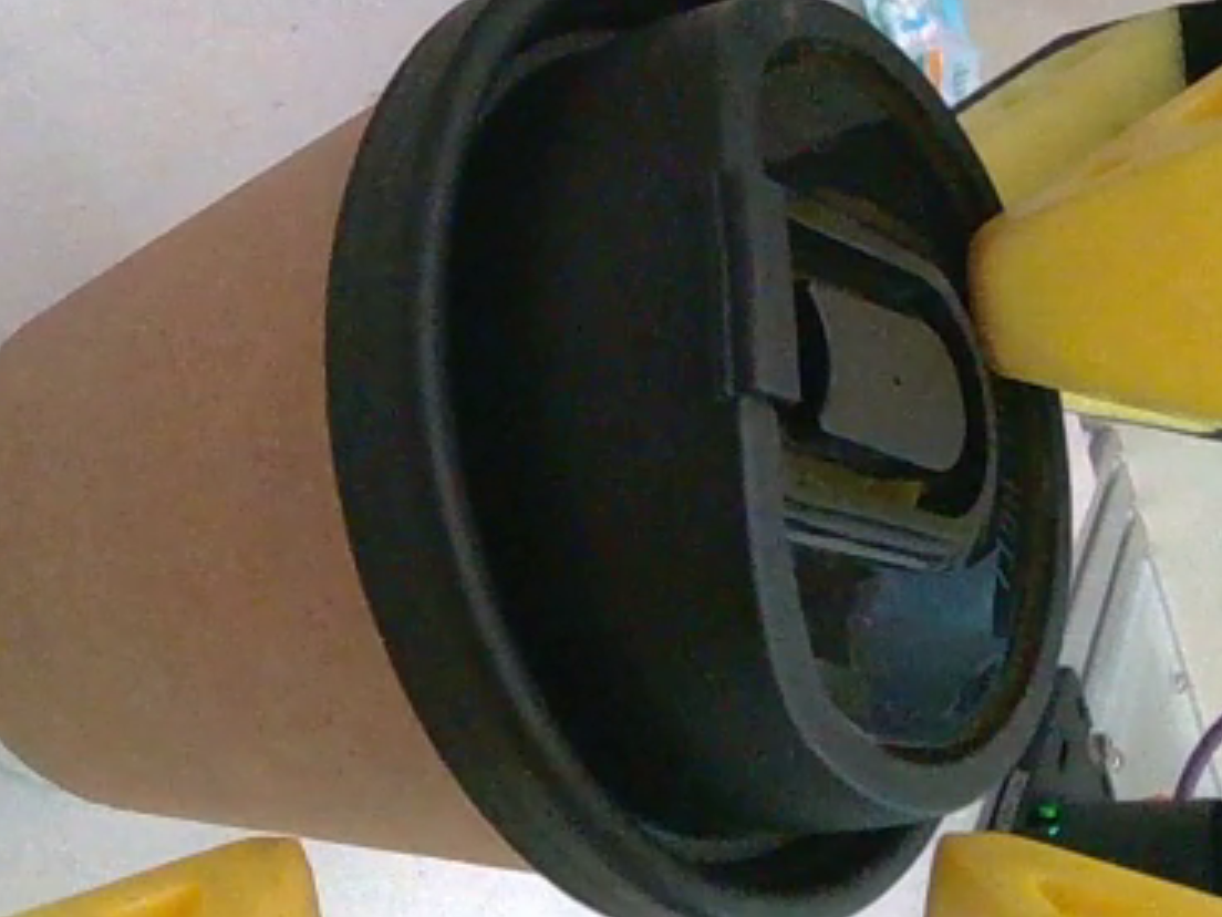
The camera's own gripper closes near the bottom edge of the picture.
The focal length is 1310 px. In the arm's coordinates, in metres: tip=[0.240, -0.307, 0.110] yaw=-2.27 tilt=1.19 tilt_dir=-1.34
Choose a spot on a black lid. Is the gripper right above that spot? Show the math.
Black lid: pixel (712, 519)
Going straight down, the gripper lands at: (621, 903)
Offset right in the picture ~ -0.017 m (measured in the arm's xy plane; from this camera angle, the point appears right of the landing spot)
Offset up in the picture ~ 0.021 m
Picture right, in the arm's axes = (cos(yaw), sin(yaw)) = (cos(-2.27), sin(-2.27)) = (-0.644, -0.765)
Picture up, in the arm's axes = (-sin(yaw), cos(yaw)) = (0.765, -0.644)
Move = offset right * picture right + offset up * picture up = -0.017 * (-0.644, -0.765) + 0.021 * (0.765, -0.644) = (0.027, -0.001) m
Target = tip + move = (0.240, -0.307) + (0.027, -0.001) = (0.267, -0.308) m
Length of the move = sqrt(0.027**2 + (-0.001)**2) = 0.027 m
Lined up (within 0.02 m)? 0.027 >= 0.02, so no
